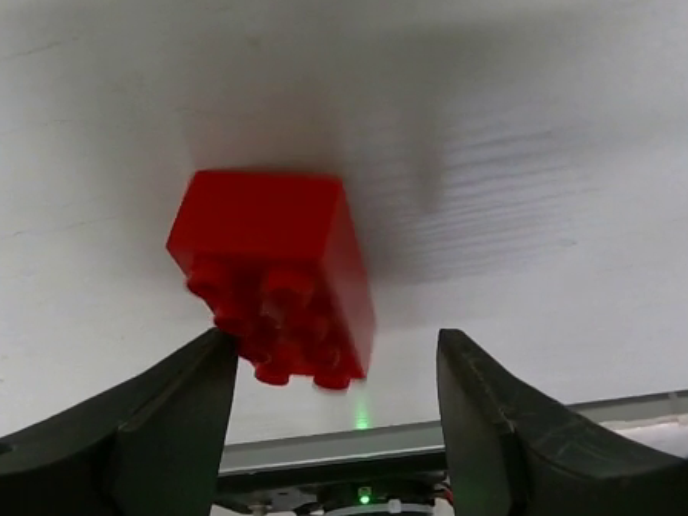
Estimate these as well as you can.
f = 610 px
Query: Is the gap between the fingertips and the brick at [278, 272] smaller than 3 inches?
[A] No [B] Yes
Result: [B] Yes
